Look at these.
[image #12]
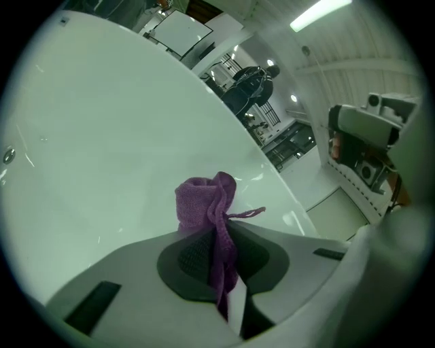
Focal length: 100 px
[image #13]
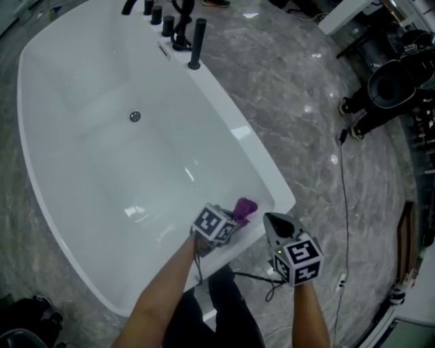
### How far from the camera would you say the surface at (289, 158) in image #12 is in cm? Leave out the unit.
568

